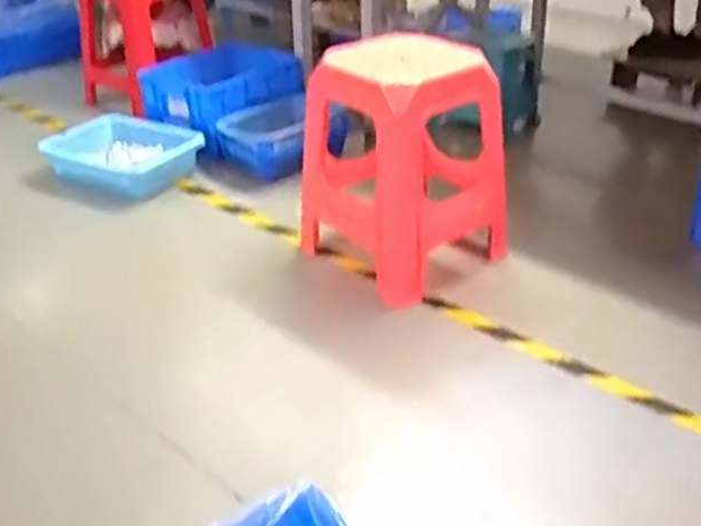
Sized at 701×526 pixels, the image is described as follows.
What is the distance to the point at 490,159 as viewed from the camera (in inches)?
66.46

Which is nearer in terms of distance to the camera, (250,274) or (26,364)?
(26,364)

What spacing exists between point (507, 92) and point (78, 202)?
123.7 cm

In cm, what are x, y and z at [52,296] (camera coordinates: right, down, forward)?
(-66.9, 7.5, 187.8)

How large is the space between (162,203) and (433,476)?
1013mm

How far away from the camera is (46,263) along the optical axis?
6.443ft

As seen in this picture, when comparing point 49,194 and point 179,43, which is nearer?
point 49,194

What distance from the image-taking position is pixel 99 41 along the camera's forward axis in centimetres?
254.6

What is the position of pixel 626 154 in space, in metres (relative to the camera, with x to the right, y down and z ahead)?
(0.888, -0.348, 2.595)

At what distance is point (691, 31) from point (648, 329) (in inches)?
56.66

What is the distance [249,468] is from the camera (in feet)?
4.984

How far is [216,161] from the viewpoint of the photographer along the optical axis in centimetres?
214.2

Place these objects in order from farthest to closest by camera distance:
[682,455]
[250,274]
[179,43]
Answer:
[179,43], [250,274], [682,455]

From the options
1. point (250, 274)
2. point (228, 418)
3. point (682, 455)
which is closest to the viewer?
point (682, 455)

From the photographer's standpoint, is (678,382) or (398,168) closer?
(678,382)

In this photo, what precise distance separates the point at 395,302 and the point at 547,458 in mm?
438

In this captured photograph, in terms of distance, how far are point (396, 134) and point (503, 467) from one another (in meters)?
0.653

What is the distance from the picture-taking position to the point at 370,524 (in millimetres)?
1526

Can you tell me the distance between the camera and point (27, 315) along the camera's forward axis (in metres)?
1.818

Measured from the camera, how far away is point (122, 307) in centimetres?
187.0

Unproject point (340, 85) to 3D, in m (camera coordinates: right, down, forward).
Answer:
(-0.019, -0.344, 1.595)

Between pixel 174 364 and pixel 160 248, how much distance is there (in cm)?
55.3

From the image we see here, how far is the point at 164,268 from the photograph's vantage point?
195.0 cm
